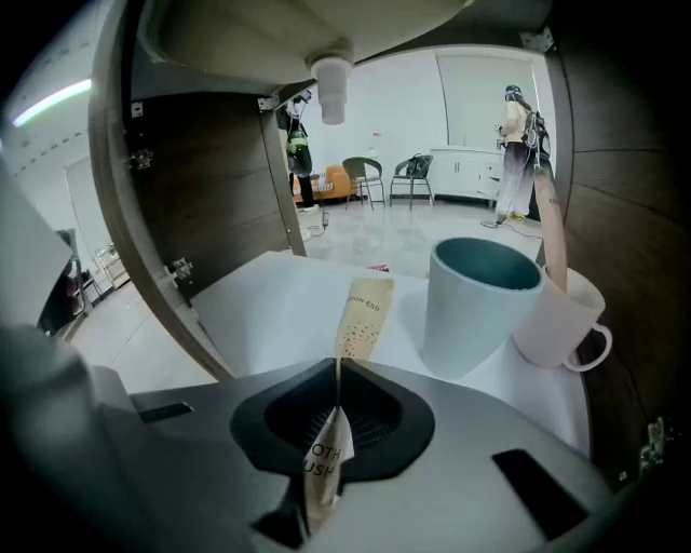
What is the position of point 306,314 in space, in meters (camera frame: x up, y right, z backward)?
(-0.058, -0.060, -0.260)

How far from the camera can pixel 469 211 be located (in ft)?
5.293

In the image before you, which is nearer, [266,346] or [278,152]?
[266,346]

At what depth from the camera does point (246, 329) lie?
24.2 cm

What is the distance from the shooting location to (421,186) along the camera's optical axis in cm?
238.0

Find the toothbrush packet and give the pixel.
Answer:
(363,312)

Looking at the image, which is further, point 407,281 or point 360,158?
point 360,158

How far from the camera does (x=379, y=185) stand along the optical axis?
2.474m

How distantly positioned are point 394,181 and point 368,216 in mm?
1352

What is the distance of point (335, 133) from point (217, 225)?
3396 mm

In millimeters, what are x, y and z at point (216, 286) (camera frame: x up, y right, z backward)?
(-20, -334, -370)

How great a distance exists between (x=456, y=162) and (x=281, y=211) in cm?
234.7

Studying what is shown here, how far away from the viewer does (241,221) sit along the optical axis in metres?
0.423

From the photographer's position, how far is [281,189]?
19.62 inches

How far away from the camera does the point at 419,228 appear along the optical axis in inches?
49.14

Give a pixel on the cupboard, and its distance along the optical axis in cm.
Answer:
(217, 194), 34.3 cm

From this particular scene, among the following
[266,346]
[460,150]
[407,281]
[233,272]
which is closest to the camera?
[266,346]

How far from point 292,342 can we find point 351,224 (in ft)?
4.903

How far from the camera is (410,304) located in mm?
234
